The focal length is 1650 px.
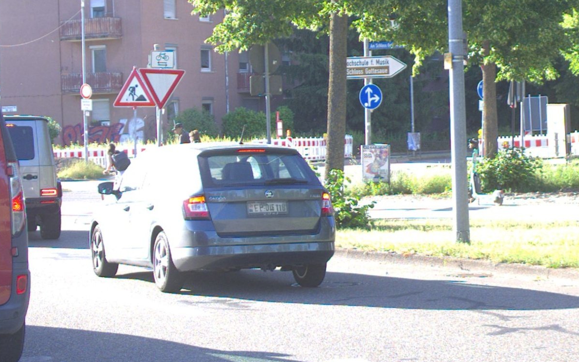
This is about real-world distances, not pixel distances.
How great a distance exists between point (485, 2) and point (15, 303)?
14157 mm

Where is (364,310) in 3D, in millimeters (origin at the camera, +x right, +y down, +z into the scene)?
(621, 1067, 13765)

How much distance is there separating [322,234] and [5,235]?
5885 mm

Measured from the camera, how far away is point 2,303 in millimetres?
9896

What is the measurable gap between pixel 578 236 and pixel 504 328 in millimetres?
8034

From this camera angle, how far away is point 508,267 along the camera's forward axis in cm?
1751

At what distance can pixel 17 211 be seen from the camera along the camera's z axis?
9.93 m

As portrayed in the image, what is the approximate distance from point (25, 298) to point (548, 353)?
11.5 feet

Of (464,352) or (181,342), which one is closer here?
(464,352)

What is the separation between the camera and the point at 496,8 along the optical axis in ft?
75.4

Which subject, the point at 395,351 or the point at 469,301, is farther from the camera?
the point at 469,301

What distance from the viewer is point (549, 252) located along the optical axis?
1762 cm

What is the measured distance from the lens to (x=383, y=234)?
21.5 metres

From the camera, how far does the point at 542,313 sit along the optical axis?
519 inches

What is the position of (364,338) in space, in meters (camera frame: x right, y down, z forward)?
(0.54, 1.13, 11.94)

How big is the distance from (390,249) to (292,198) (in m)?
4.61

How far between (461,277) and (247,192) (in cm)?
278

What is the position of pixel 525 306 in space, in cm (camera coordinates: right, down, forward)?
(198, 105, 1381)

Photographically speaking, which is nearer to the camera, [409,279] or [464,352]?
[464,352]

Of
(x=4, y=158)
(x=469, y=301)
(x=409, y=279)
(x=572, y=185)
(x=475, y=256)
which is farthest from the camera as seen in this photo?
(x=572, y=185)

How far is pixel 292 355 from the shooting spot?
1108cm

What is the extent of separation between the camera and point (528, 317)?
42.6 feet

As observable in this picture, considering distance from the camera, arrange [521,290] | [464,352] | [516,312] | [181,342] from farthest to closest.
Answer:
1. [521,290]
2. [516,312]
3. [181,342]
4. [464,352]
